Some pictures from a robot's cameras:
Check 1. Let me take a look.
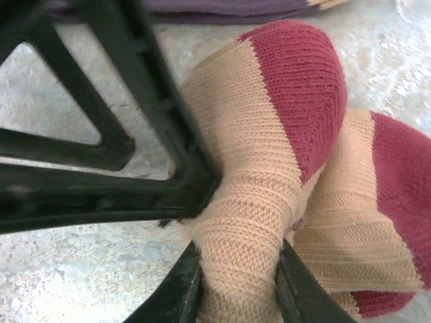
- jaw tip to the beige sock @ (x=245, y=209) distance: 29 millimetres.
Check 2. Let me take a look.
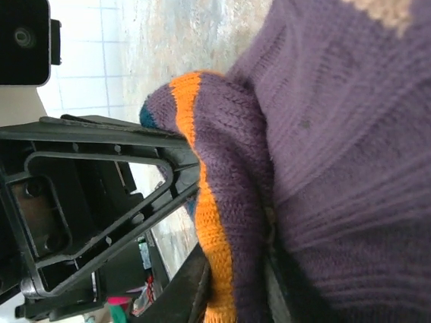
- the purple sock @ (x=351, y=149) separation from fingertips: 50 millimetres.
